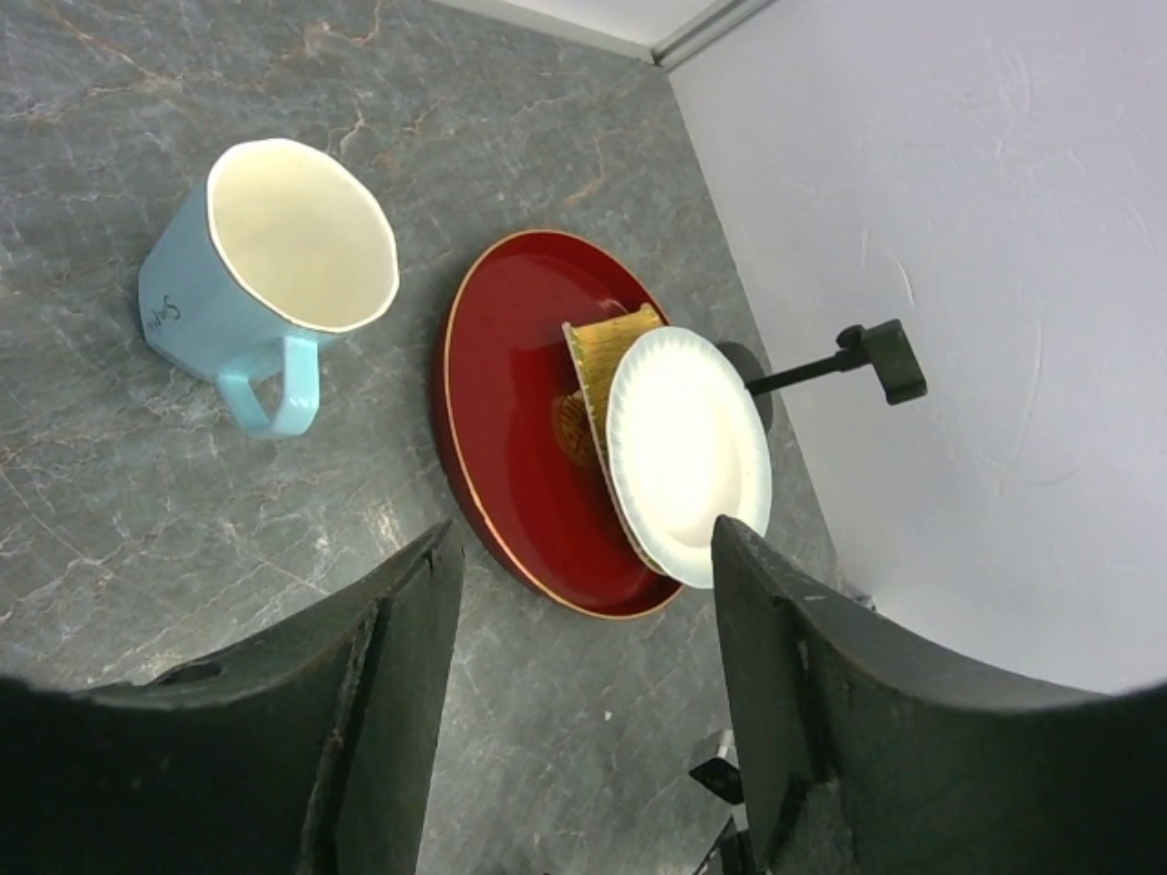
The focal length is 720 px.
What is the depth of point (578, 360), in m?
0.52
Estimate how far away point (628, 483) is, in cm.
50.6
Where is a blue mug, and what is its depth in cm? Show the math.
Pixel: (274, 263)
Opposite edges: (203, 378), (344, 170)
Size in the image = √((344 - 203)² + (378 - 170)²) = 251 px
Actual size ≈ 11.4 cm
Depth = focal length · actual size / size in the image = 720 · 11.4 / 251 = 32.7 cm
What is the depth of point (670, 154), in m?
0.79
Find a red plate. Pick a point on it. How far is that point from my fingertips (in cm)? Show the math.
Where the fingertips would meet: pixel (586, 529), depth ≈ 14.9 cm
Red plate: pixel (516, 447), depth ≈ 50.2 cm
Ahead = object depth - fingertip depth = 50.2 - 14.9 = 35.3 cm
Right of the fingertips ≈ -5.2 cm
Down from the fingertips ≈ -1.3 cm
Distance = √(ahead² + right² + down²) = √(35.3² + (-5.2)² + (-1.3)²) = 35.7 cm
